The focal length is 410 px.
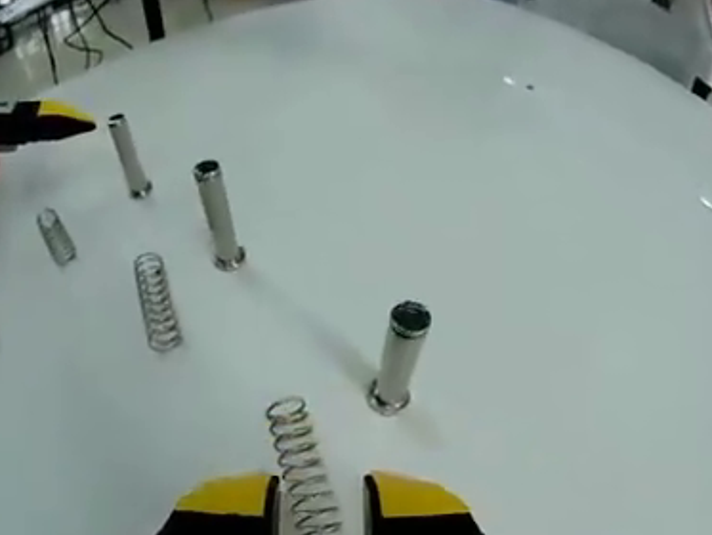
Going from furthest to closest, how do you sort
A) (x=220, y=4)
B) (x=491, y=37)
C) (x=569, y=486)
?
1. (x=220, y=4)
2. (x=491, y=37)
3. (x=569, y=486)

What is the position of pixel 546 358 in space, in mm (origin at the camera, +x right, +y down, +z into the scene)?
(90, 40, 171)

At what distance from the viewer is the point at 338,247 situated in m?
0.212

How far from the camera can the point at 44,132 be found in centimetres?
21.2

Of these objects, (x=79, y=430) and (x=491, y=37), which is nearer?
(x=79, y=430)

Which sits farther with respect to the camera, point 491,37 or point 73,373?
point 491,37

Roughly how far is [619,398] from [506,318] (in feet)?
0.235

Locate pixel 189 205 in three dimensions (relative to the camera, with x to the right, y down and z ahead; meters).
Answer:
(-0.101, -0.040, 0.232)

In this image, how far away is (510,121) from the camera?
0.334 metres

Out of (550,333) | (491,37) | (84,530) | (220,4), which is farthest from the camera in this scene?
(220,4)

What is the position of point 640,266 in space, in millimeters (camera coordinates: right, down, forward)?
(189, -5, 219)

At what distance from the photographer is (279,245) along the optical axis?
0.211 m

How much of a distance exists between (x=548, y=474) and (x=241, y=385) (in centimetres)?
13.2

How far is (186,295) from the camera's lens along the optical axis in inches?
7.30

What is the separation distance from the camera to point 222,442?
0.453 ft

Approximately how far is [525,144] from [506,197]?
90 millimetres

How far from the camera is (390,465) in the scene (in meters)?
0.137

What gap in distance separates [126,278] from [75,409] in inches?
3.08

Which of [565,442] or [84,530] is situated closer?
[84,530]

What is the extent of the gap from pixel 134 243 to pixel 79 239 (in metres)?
0.046

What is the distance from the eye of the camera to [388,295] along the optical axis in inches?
7.54

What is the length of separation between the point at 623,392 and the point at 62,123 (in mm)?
376

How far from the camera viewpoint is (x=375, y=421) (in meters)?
0.149
